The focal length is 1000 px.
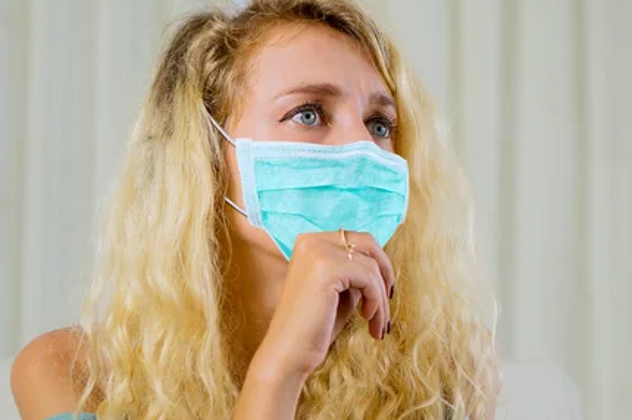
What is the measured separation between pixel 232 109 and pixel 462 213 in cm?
44

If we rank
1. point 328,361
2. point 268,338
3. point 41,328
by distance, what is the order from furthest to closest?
point 41,328 → point 328,361 → point 268,338

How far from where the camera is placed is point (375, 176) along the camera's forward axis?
137 cm

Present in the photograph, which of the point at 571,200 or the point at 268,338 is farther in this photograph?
the point at 571,200

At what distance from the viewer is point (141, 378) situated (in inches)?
55.8

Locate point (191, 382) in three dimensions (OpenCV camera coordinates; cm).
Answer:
(-17, 24, 142)

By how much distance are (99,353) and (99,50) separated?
3.83 ft

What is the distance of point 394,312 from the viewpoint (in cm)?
157

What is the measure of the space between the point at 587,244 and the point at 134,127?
1403 millimetres

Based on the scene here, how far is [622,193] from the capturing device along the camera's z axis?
254cm

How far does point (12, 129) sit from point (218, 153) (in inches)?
45.8

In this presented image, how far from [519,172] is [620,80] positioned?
1.19 ft

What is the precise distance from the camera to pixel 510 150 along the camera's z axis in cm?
251

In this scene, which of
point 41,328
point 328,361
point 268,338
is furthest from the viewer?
point 41,328

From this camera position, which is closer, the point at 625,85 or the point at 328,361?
the point at 328,361

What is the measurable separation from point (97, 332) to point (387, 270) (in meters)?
0.46

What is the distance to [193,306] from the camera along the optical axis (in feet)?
4.69

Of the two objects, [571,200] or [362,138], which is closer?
[362,138]

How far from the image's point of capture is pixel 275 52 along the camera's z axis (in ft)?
4.65

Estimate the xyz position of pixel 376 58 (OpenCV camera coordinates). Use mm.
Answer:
(91, -227, 1482)

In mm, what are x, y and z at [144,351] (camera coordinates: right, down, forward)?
(-240, 199, 1417)

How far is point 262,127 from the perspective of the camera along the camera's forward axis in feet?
4.53

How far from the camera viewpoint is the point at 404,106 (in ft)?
4.98
